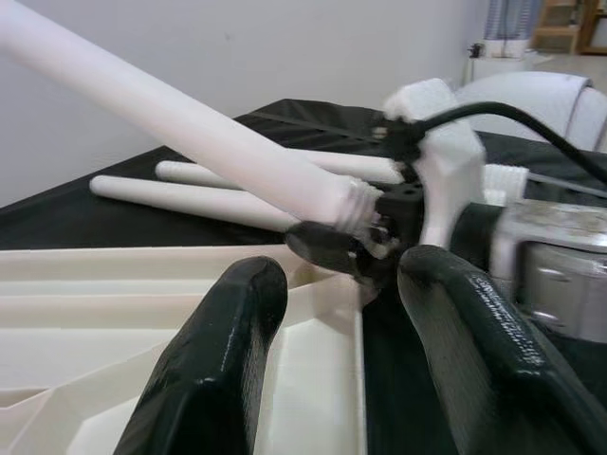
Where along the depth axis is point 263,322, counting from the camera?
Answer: 7.8 cm.
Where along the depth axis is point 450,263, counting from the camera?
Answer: 8.0 cm.
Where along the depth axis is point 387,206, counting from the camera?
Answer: 21.8 cm.
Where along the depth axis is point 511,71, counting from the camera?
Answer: 97.3 cm.
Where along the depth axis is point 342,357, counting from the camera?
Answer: 22.9 cm.
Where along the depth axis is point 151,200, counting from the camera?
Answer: 40.9 cm.
